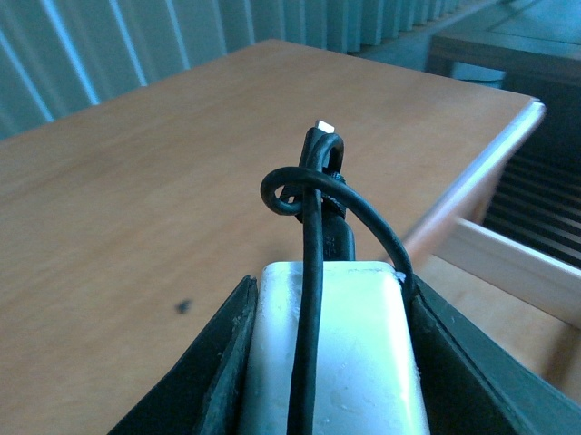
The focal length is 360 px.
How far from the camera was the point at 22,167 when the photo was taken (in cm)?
36.4

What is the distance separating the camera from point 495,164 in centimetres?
28.8

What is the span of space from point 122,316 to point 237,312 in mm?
157

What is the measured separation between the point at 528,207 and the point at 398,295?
0.668 meters

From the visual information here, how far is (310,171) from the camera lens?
92mm

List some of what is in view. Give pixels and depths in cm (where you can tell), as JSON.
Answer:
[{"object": "thin black cable", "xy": [307, 272]}, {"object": "charger", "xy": [364, 362], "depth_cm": 7.3}]

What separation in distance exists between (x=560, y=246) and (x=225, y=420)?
2.113 feet

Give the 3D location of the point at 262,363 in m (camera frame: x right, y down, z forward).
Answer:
(-0.006, 0.029, 0.075)

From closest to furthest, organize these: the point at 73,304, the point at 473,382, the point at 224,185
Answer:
the point at 473,382 < the point at 73,304 < the point at 224,185

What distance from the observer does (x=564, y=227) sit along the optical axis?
0.579 m

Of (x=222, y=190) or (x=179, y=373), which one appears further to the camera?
(x=222, y=190)

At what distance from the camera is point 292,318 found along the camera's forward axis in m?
0.080

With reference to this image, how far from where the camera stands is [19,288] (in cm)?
23.4

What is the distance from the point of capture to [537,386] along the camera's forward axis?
59mm

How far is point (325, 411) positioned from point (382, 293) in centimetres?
2.9

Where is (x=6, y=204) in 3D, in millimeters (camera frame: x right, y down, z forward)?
(-248, -16, 313)

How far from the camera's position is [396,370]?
72 millimetres

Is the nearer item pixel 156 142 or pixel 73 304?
pixel 73 304
